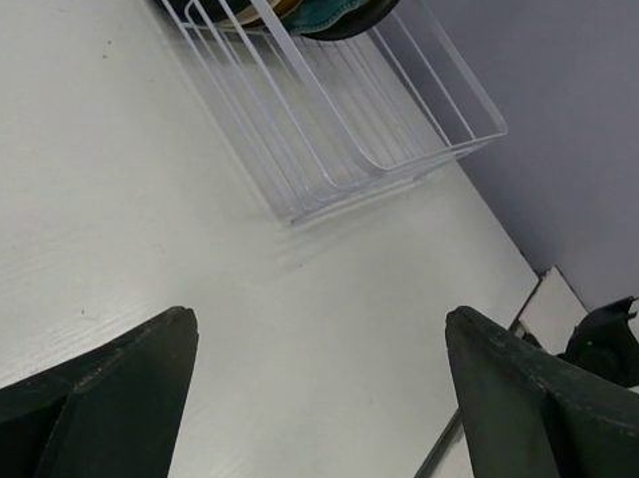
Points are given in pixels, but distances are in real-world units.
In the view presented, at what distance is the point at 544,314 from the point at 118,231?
55.4 centimetres

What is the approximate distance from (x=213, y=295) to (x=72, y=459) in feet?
0.931

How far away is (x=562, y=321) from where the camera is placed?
2.311ft

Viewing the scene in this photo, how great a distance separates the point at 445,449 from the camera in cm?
43.8

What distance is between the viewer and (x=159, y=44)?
0.462 metres

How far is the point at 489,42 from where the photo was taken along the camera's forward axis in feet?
2.403

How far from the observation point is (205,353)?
33.9 centimetres

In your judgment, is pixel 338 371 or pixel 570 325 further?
pixel 570 325

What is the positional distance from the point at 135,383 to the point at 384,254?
16.79 inches

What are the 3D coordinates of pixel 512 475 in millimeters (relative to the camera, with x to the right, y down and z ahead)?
(35, 44, 92)

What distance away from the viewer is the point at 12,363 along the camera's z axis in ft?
0.875

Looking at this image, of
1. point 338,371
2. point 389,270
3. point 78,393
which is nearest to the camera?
point 78,393

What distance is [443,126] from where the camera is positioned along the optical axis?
31.46 inches

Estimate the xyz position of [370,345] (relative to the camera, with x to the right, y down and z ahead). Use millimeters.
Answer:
(44, 91, 443)

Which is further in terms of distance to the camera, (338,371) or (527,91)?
(527,91)

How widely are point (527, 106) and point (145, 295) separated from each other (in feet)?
1.991

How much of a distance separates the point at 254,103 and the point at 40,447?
45.8 centimetres

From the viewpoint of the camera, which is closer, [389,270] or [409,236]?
[389,270]

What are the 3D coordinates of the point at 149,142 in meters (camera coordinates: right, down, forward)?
(-0.127, -0.072, 0.399)

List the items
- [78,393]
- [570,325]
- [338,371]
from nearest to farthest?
1. [78,393]
2. [338,371]
3. [570,325]

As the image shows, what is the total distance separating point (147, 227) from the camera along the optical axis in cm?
35.9

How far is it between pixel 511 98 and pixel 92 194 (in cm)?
59.9

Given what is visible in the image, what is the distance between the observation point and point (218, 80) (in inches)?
19.19
